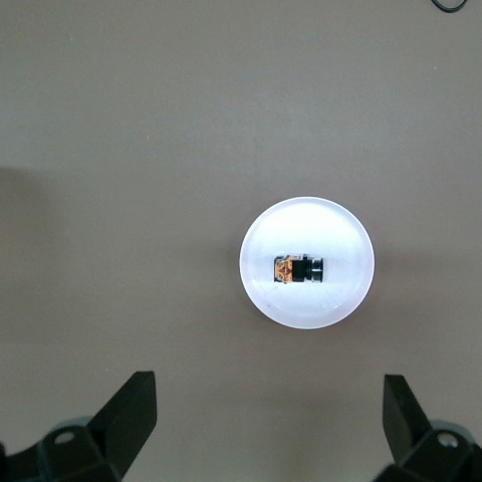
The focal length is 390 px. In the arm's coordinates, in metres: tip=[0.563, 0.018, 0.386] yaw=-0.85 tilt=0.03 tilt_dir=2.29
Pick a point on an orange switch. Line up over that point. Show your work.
Orange switch: at (297, 269)
Going straight down, the gripper lands at: (297, 254)
Offset right in the image ≈ 0.000 m
Offset up in the image ≈ -0.018 m
Image right, in the arm's axes = (cos(yaw), sin(yaw)) = (cos(-0.85), sin(-0.85)) = (0.660, -0.751)
Image up, in the arm's axes = (-sin(yaw), cos(yaw)) = (0.751, 0.660)
Move = offset right × image right + offset up × image up = 0.000 × (0.660, -0.751) + (-0.018) × (0.751, 0.660) = (-0.014, -0.012) m
Target = tip + move = (0.563, 0.018) + (-0.014, -0.012) = (0.549, 0.006) m
Distance to move = √((-0.014)² + (-0.012)²) = 0.018 m
Lined up to begin with (within 0.02 m)? 0.018 < 0.02, so yes
